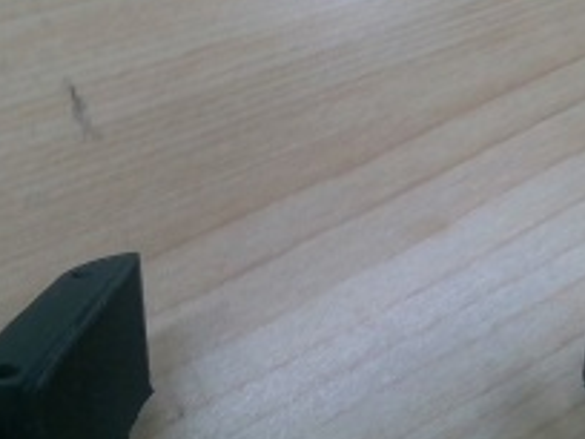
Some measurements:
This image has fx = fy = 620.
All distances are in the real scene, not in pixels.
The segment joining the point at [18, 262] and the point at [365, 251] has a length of 0.07 m.
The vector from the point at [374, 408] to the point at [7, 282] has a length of 0.08 m.
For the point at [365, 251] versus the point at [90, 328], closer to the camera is the point at [90, 328].
